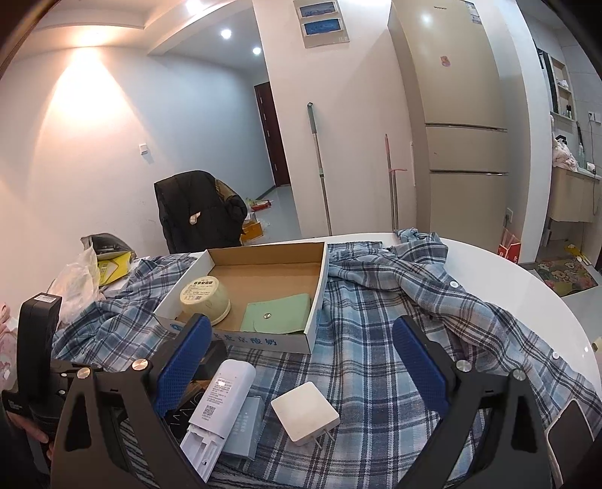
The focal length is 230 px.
Query: Could you check if the spot at pixel x=282, y=119 is closer to the camera than 3 metres?
[a] No
[b] Yes
Result: [b]
Query: Which of the spot at pixel x=253, y=166 and the spot at pixel x=168, y=252 is at the front, depth-wise?
[a] the spot at pixel x=253, y=166
[b] the spot at pixel x=168, y=252
Result: [b]
Query: If I'm looking through this camera, how far away is the spot at pixel x=162, y=139?
[a] 1.8 metres
[b] 6.4 metres
[c] 3.4 metres
[d] 1.0 metres
Result: [a]
Query: Need to know the nearer one: the spot at pixel x=227, y=405 or the spot at pixel x=483, y=187.
[a] the spot at pixel x=227, y=405
[b] the spot at pixel x=483, y=187
Result: [a]
Query: Say the depth of the spot at pixel x=133, y=94.
[a] 2.1 metres
[b] 1.4 metres
Result: [b]
